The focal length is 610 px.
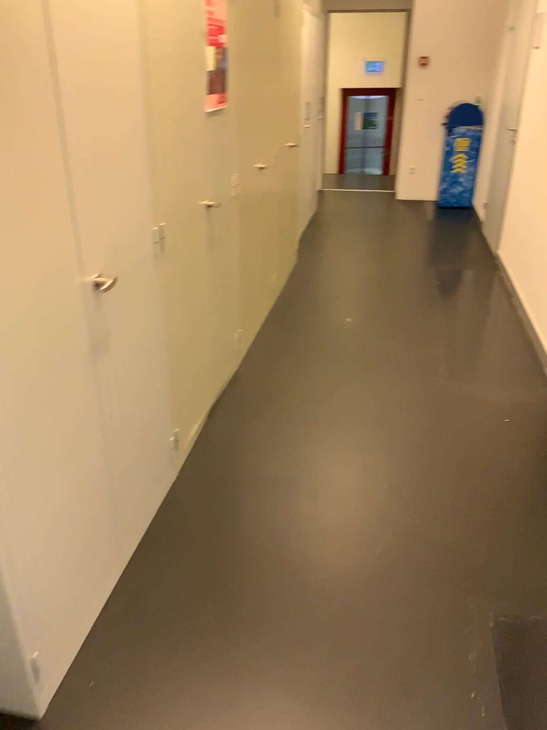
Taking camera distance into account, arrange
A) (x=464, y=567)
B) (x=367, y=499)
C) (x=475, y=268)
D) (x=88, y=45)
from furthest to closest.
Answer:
(x=475, y=268) → (x=367, y=499) → (x=464, y=567) → (x=88, y=45)

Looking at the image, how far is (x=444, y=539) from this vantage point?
2.09m

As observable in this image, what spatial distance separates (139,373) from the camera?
195 centimetres

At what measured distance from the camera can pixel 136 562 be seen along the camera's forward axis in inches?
78.7

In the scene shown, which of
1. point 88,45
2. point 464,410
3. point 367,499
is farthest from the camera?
point 464,410

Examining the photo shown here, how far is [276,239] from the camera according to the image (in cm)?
417

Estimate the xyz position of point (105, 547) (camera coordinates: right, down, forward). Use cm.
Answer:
(-50, 57, 182)

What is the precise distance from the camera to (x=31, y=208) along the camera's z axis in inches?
49.8

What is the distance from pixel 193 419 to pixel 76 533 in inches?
41.2

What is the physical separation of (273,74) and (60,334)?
282 cm

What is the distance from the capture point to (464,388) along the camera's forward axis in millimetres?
3066

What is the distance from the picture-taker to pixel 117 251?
170 cm

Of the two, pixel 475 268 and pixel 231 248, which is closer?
pixel 231 248

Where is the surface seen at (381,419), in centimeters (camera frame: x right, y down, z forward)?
(50, 28, 279)

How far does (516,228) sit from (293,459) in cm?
289

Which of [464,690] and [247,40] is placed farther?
[247,40]

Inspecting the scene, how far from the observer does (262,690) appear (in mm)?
1578

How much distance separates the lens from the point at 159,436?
219cm

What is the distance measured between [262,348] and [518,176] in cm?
239

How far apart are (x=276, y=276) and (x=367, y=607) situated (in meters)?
2.78

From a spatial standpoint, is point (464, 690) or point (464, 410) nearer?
point (464, 690)

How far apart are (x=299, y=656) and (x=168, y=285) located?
4.08 feet

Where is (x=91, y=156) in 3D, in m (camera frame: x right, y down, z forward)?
(-0.45, -0.49, 1.50)
